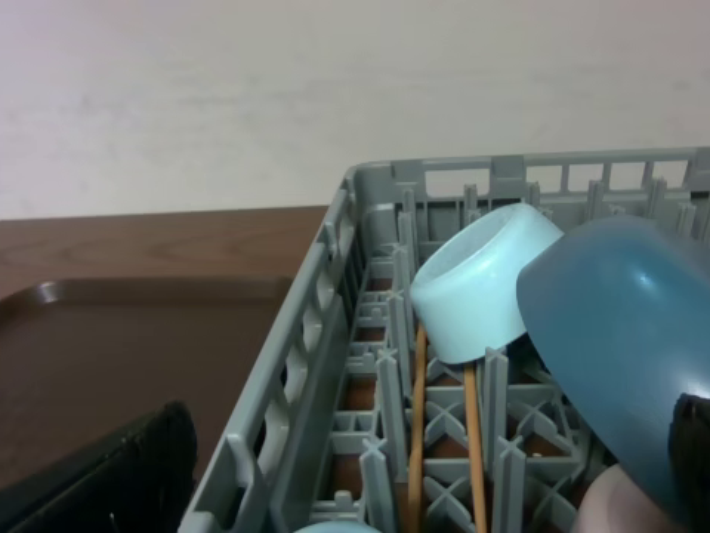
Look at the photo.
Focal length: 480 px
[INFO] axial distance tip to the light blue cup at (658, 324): 6.1 cm
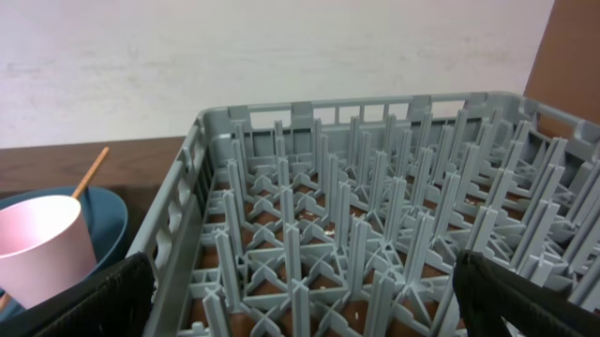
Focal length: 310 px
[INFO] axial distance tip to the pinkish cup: 10.6 cm
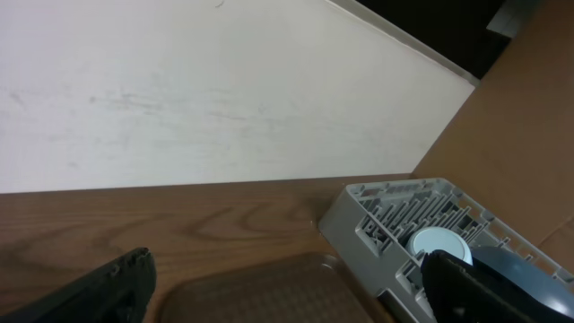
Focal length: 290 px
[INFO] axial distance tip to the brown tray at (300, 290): 23.0 cm
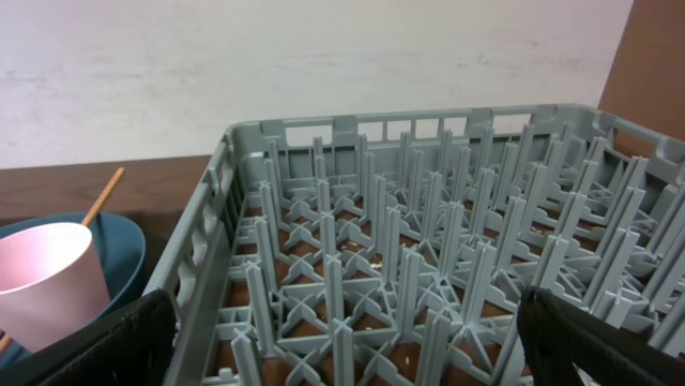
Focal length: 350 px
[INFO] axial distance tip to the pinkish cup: 10.6 cm
